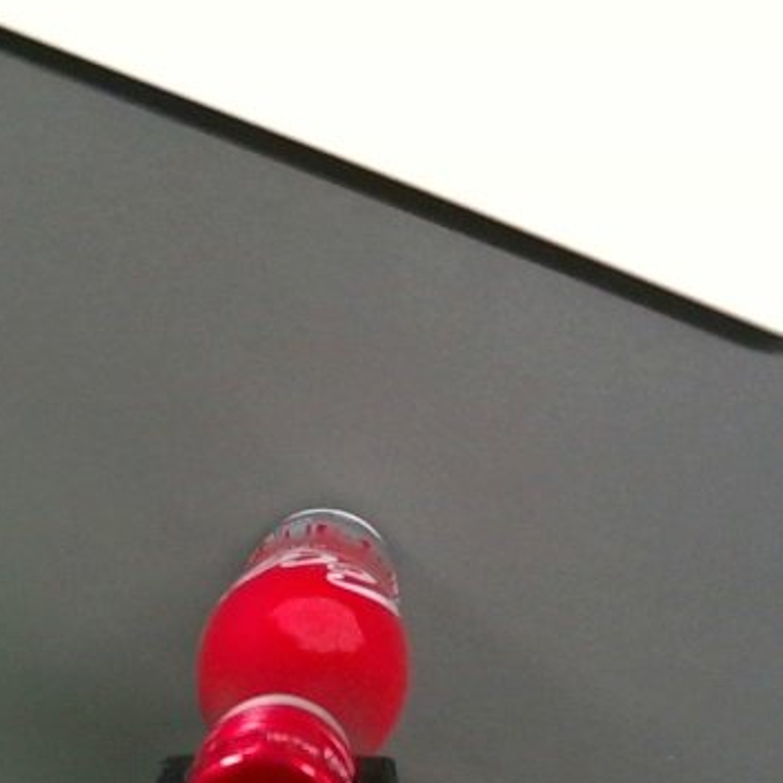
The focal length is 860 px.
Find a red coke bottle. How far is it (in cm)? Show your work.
Pixel: (301, 675)
Edge pixels: (201, 695), (396, 715)
Size in pixels = √((396 - 201)² + (715 - 695)²) = 196 px
True size ≈ 4.4 cm
Distance = focal length · true size / size in pixels = 860 · 4.4 / 196 = 19.3 cm
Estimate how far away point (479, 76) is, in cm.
28.1
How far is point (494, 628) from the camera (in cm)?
31.6
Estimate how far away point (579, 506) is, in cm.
30.7
